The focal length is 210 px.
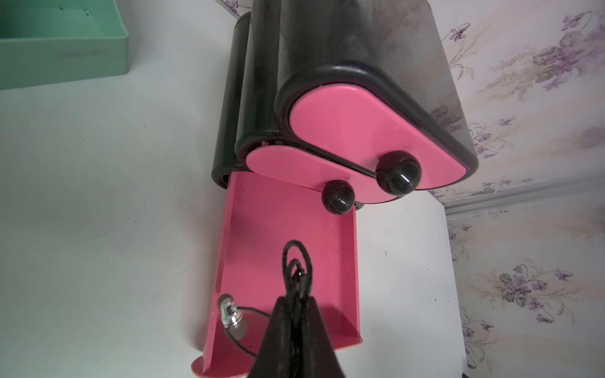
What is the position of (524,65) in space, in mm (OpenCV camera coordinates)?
(357, -179, 335)

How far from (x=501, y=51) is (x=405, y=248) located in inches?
13.41

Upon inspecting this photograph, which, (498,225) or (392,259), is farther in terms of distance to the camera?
(498,225)

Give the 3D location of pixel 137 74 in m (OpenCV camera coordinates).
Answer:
(-0.158, -0.103, 0.208)

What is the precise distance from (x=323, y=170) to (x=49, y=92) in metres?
0.223

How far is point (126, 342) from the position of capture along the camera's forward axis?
15.5 cm

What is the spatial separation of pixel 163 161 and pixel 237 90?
0.096 metres

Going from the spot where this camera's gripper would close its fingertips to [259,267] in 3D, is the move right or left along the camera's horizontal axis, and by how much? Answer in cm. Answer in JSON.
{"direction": "left", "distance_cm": 4.1}

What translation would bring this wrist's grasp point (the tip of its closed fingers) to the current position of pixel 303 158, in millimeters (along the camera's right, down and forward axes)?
(3, -70, 62)

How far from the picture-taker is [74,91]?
0.175 meters

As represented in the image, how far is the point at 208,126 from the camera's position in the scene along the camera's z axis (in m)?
0.239

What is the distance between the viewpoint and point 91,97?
0.181m

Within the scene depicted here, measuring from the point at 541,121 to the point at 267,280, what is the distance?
56.5 cm

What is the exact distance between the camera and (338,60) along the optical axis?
3.75 inches

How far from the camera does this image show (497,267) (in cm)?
53.9

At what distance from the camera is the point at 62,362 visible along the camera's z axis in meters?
0.136

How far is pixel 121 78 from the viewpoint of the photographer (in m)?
0.199

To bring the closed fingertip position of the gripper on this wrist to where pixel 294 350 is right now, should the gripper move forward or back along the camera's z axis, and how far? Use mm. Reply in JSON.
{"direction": "back", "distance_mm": 24}

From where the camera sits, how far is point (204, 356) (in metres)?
0.150

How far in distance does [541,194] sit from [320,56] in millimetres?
721

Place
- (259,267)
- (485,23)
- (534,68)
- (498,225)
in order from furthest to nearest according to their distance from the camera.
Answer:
(498,225), (534,68), (485,23), (259,267)

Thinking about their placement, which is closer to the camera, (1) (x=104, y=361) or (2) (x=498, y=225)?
(1) (x=104, y=361)

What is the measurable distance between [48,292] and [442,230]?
2.256ft

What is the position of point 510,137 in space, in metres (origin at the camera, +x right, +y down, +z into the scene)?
(0.446, -0.097, 0.445)

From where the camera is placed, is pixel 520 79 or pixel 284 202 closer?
pixel 284 202

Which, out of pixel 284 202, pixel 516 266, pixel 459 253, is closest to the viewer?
pixel 284 202

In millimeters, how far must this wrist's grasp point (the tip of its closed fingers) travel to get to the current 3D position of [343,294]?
194
